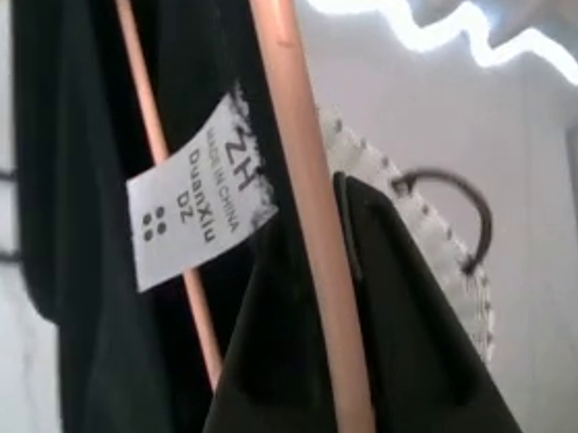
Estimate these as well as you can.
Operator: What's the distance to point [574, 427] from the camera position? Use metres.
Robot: Approximately 1.275m.
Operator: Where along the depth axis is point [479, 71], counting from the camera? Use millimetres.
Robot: 1527mm, roughly.
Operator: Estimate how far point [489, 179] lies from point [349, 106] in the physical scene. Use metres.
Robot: They're about 0.339m apart.
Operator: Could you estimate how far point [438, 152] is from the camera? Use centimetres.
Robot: Somewhere near 142.3cm.
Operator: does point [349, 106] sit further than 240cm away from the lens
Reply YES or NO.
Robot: NO
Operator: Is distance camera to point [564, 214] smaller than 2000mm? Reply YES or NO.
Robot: YES
